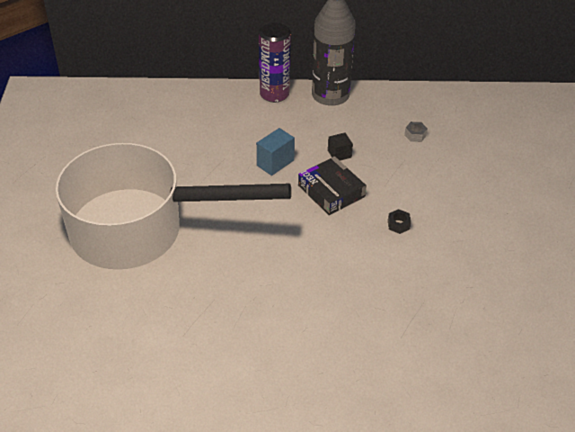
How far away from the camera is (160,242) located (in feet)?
4.064

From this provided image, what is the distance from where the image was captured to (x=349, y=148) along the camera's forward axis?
1.396 meters

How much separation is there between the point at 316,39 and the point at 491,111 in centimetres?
33.6

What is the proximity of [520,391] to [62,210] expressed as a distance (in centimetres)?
66.3

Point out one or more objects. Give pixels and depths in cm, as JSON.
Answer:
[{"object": "block", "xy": [275, 151], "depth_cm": 134.8}, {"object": "can", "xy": [274, 61], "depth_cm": 144.5}]

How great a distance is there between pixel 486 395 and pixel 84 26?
3.956ft

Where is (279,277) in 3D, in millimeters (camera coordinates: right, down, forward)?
(-11, 88, 1233)

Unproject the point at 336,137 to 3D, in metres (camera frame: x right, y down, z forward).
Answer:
(0.080, -0.128, 1.402)

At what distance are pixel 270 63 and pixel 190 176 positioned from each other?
24.3 cm

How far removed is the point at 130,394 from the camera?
109.5 centimetres

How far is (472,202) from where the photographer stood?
4.413ft

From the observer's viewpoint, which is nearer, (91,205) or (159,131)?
(91,205)

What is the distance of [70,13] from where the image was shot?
6.006ft

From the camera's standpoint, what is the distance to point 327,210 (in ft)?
4.315

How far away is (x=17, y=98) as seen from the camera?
59.44 inches

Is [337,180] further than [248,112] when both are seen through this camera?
No

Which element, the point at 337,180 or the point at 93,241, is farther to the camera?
the point at 337,180

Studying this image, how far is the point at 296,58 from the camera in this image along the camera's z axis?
1.913m
